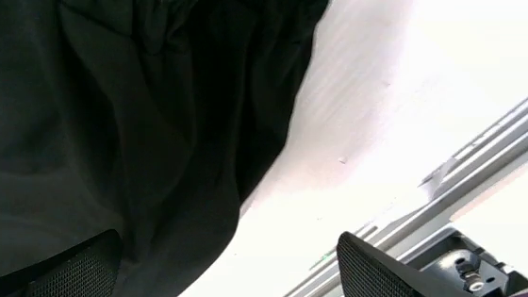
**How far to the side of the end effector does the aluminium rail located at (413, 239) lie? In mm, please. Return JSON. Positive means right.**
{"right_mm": 115}

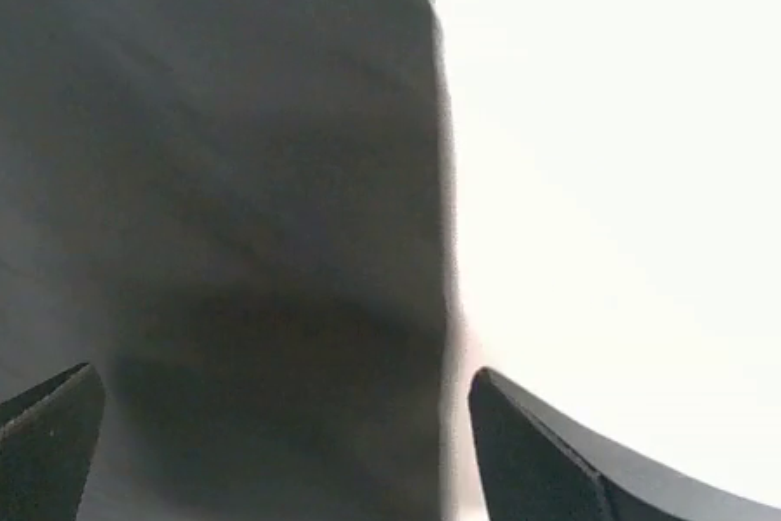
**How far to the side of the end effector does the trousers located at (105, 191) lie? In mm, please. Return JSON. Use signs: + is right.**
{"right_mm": -54}

